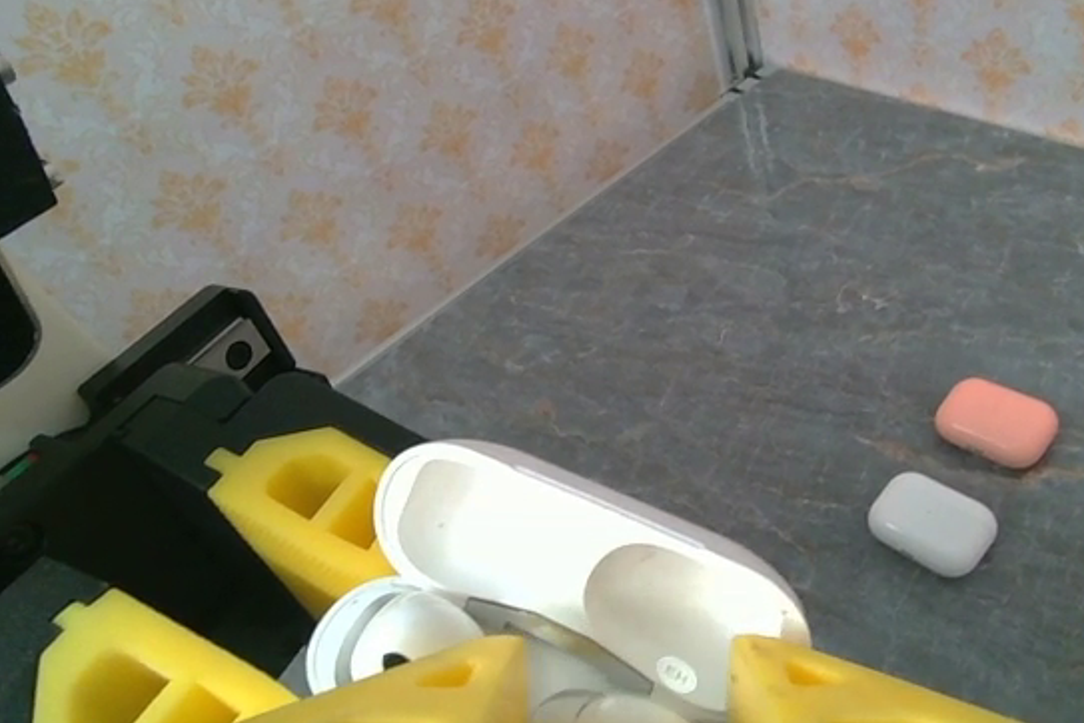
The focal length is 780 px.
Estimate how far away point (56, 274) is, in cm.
55.9
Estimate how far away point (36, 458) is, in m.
0.122
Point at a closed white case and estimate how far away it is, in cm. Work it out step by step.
Position in the image: (933, 522)
Edge pixels: (914, 560), (951, 487)
Apparent size = sqrt((951 - 914)^2 + (560 - 487)^2) = 82 px
Real size: about 4.4 cm
Depth = focal length * real size / apparent size = 780 * 4.4 / 82 = 41.9 cm
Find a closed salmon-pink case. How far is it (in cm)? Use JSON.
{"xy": [997, 420], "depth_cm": 43.2}
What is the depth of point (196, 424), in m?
0.123
